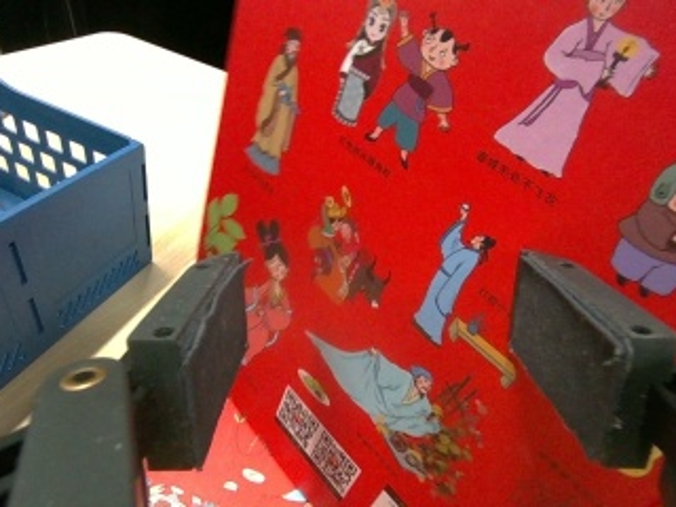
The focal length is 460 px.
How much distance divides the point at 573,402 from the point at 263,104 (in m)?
0.152

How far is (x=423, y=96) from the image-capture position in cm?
13.5

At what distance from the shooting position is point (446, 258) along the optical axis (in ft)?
0.449

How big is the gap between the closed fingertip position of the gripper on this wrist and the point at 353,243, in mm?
48

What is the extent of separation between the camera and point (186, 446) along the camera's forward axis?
0.251 feet

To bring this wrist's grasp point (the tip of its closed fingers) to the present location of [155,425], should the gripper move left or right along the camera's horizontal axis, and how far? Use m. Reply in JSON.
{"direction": "left", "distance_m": 0.040}

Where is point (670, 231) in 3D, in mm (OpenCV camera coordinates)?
(73, -5, 100)

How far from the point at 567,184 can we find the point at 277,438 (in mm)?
153

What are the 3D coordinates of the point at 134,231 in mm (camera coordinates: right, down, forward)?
(-122, -13, 271)

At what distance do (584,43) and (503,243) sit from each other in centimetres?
5.1

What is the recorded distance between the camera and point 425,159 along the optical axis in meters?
0.137

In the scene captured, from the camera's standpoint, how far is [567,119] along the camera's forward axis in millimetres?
110

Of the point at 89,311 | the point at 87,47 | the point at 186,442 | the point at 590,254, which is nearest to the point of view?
the point at 186,442

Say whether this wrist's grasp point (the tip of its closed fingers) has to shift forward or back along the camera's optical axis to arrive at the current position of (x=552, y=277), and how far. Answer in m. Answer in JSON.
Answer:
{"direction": "back", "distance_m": 0.029}

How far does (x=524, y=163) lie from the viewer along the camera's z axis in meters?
0.118

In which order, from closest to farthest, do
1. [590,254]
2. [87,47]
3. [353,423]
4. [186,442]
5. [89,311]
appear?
[186,442] < [590,254] < [353,423] < [89,311] < [87,47]

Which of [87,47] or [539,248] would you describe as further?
[87,47]

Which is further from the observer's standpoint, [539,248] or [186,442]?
[539,248]

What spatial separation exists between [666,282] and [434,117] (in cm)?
7.2

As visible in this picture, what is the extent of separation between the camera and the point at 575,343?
0.249ft

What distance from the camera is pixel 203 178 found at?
0.384 meters

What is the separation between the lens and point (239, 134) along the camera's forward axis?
19.4 cm

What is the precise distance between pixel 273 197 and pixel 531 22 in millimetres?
109

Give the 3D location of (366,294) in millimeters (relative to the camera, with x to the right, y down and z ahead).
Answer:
(10, 14, 159)

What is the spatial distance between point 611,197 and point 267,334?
0.138 m

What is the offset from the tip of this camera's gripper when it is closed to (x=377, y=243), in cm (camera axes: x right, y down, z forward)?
(0.3, -1.0, 4.0)
